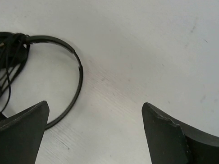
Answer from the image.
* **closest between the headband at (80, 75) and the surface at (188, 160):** The surface at (188, 160)
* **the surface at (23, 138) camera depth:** 0.100 m
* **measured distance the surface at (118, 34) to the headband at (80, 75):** 0.102 m
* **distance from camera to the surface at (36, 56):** 0.307 m
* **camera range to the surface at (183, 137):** 0.079 m
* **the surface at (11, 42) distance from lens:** 0.251 m
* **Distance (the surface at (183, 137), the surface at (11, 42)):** 0.259 m
